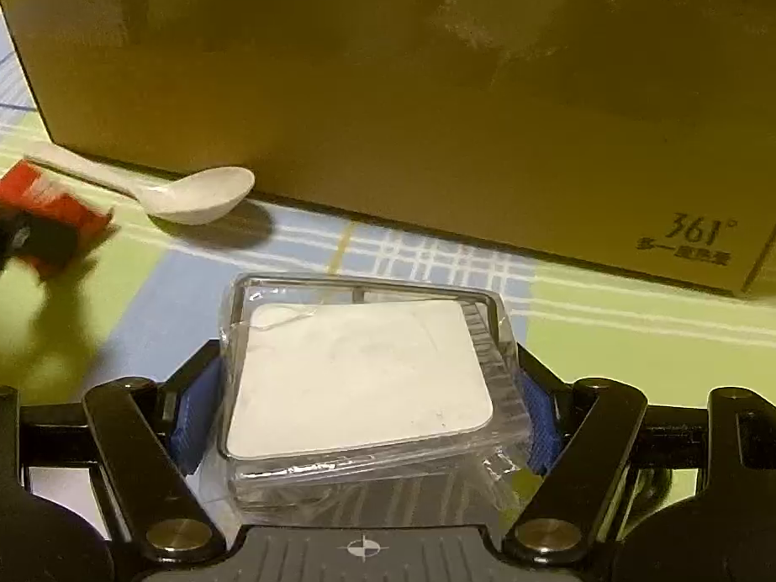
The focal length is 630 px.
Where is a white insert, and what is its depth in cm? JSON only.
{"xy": [329, 378], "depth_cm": 12.1}
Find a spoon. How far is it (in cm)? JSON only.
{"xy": [193, 199], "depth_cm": 25.3}
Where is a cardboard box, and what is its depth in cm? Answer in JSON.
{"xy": [506, 29], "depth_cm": 17.7}
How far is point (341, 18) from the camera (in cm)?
19.5
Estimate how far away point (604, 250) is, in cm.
22.3
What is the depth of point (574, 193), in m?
0.210
